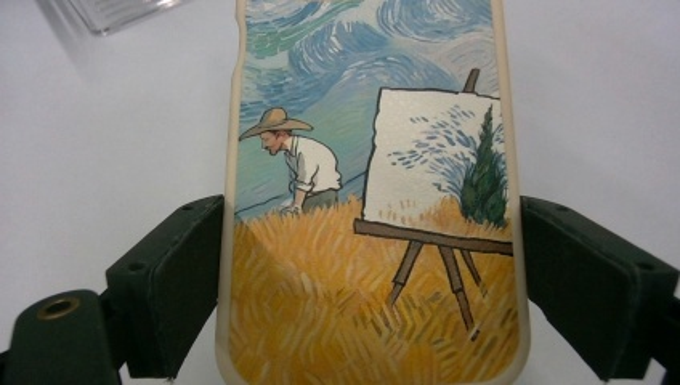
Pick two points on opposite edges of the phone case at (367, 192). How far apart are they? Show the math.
Physical size ~ 6.9 cm
Edge pixels: (226, 192), (518, 192)
Size in pixels = 518 - 226 = 292 px
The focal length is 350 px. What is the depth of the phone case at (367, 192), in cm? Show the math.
Distance from the camera = focal length * physical size / size in pixels = 350 * 6.9 / 292 = 8.3 cm
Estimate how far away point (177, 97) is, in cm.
19.8
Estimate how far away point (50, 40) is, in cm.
22.5
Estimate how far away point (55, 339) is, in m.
0.050
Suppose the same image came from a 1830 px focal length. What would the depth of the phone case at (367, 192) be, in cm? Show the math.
Distance from the camera = focal length * physical size / size in pixels = 1830 * 6.9 / 292 = 43.2 cm
